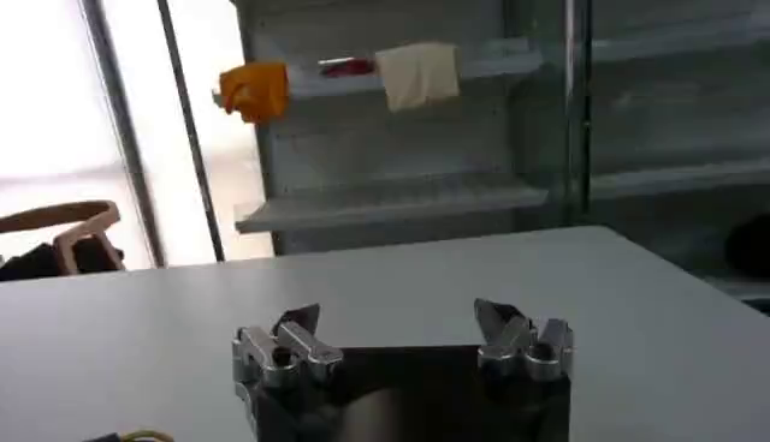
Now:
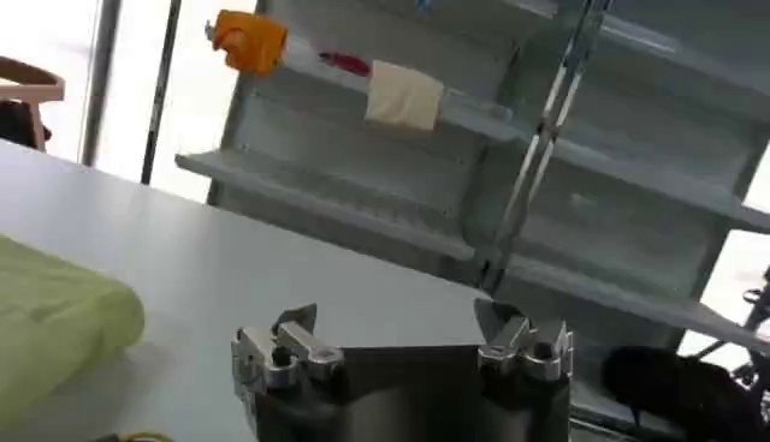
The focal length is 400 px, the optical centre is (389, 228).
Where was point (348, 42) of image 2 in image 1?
[338, 50]
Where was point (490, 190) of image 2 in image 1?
[539, 126]
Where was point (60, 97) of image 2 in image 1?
[117, 218]
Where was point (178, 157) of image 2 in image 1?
[237, 225]
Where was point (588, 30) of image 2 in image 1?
out of view
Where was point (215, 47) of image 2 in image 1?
[229, 111]
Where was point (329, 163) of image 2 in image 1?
[369, 171]
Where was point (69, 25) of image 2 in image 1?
[98, 153]
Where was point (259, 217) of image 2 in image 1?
[328, 248]
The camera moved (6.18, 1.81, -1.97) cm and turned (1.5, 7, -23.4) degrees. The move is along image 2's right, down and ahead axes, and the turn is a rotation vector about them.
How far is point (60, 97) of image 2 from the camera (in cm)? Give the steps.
In image 1: (117, 218)
Lens distortion: small
With the camera's turn undone = (117, 218) rotated by (-1.5, -7, 23.4) degrees = (69, 100)
Disparity in x = 69 − 60 = 9 px, too small to triangulate
Depth by eye ≈ 154.5 cm
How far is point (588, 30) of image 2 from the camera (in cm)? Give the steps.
In image 1: out of view, so can't triangulate
Depth by eye ≈ 93.8 cm
